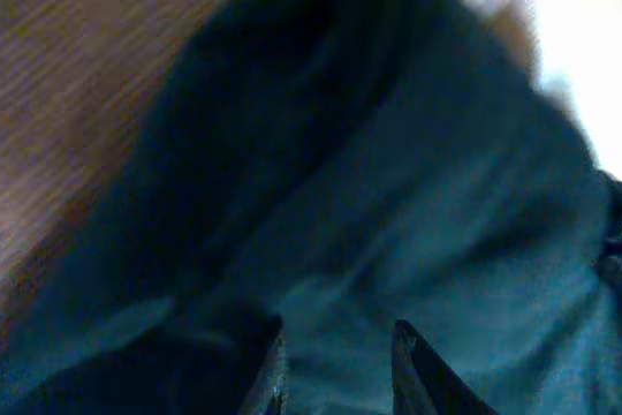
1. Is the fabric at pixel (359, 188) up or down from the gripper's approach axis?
up
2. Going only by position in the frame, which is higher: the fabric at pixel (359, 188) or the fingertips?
the fabric at pixel (359, 188)
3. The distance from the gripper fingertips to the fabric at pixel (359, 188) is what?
50 mm
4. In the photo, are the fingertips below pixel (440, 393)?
no
